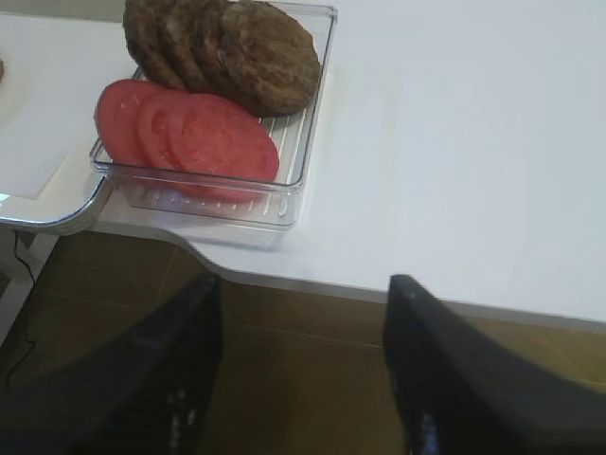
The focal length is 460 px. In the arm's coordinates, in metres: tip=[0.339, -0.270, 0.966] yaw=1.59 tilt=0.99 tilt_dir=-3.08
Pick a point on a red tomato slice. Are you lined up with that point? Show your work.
Red tomato slice: pixel (120, 100)
Where the gripper would land if lowered straight down: (319, 423)
Error right in the picture ~ -0.122 m
Error up in the picture ~ 0.177 m
Picture right, in the arm's axes = (cos(yaw), sin(yaw)) = (cos(1.59), sin(1.59)) = (-0.019, 1.000)
Picture up, in the arm's axes = (-sin(yaw), cos(yaw)) = (-1.000, -0.019)
Move = error right * picture right + error up * picture up = -0.122 * (-0.019, 1.000) + 0.177 * (-1.000, -0.019) = (-0.175, -0.125) m
Goal = tip + move = (0.339, -0.270) + (-0.175, -0.125) = (0.164, -0.395) m
Length of the move = sqrt((-0.175)**2 + (-0.125)**2) = 0.215 m
Lined up (within 0.02 m)? 0.215 >= 0.02, so no
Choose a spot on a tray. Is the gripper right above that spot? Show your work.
Tray: pixel (275, 208)
Where the gripper would land if lowered straight down: (319, 423)
Error right in the picture ~ -0.029 m
Error up in the picture ~ 0.138 m
Picture right, in the arm's axes = (cos(yaw), sin(yaw)) = (cos(1.59), sin(1.59)) = (-0.019, 1.000)
Picture up, in the arm's axes = (-sin(yaw), cos(yaw)) = (-1.000, -0.019)
Move = error right * picture right + error up * picture up = -0.029 * (-0.019, 1.000) + 0.138 * (-1.000, -0.019) = (-0.137, -0.032) m
Goal = tip + move = (0.339, -0.270) + (-0.137, -0.032) = (0.202, -0.302) m
Length of the move = sqrt((-0.137)**2 + (-0.032)**2) = 0.141 m
Lined up (within 0.02 m)? 0.141 >= 0.02, so no
